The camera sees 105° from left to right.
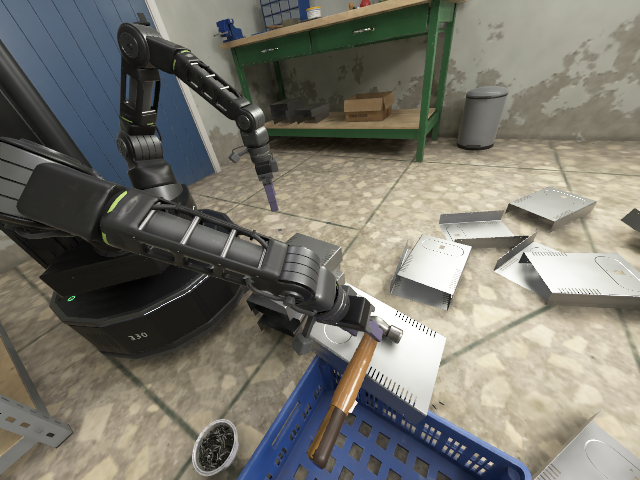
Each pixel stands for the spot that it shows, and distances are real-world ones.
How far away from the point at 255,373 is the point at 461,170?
1.64m

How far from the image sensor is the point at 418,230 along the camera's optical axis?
116.0 centimetres

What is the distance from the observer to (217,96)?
666 millimetres

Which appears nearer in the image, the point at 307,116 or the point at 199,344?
the point at 199,344

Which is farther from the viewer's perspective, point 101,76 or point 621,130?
point 621,130

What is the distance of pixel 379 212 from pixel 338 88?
1.67 meters

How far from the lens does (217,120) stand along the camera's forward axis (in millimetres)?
2234

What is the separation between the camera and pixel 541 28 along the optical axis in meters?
1.51

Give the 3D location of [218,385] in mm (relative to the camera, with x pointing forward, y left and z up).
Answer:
(717, 297, -426)

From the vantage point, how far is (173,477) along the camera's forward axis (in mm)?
565

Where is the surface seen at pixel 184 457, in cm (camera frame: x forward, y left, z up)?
(59.2, 32.8, -52.6)

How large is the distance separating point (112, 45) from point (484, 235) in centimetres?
229.8

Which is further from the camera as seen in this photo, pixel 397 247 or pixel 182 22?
pixel 182 22

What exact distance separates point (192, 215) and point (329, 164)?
180.5cm

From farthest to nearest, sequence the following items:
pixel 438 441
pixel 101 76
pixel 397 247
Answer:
1. pixel 101 76
2. pixel 397 247
3. pixel 438 441

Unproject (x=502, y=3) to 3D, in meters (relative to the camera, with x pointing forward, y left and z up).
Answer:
(1.538, -1.146, 1.485)

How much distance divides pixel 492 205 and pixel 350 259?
801mm

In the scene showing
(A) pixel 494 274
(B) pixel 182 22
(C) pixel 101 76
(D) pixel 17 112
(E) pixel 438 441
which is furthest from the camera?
(B) pixel 182 22

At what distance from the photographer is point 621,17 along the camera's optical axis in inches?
53.12

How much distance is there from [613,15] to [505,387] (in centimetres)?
212.4

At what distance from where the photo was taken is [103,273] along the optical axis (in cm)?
63.1

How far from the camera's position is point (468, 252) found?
0.92 metres

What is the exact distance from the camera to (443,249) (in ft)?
3.40
